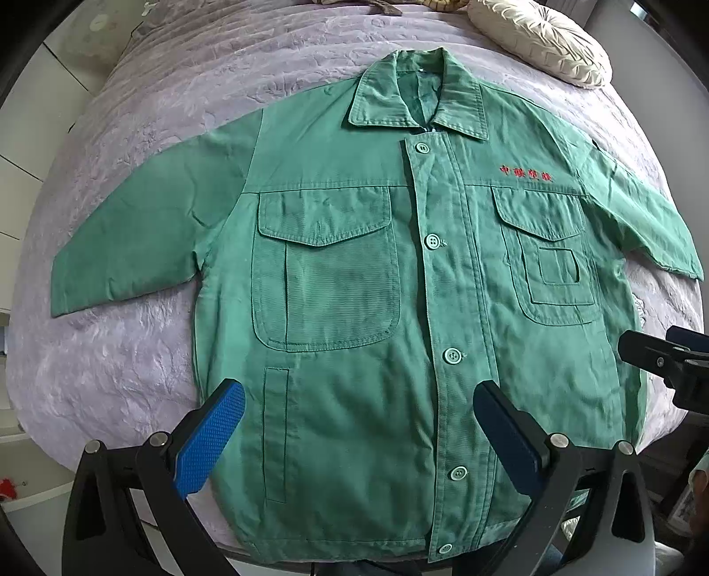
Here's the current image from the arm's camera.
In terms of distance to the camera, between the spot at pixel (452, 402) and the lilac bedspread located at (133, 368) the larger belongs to the lilac bedspread located at (133, 368).
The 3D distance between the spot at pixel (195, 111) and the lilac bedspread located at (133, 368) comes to 38.0 centimeters.
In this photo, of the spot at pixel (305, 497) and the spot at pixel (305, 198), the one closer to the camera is the spot at pixel (305, 497).
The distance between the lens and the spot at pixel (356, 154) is 27.5 centimeters.
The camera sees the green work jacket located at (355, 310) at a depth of 24.9 centimeters.
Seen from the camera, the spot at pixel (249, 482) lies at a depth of 21.4 centimeters.
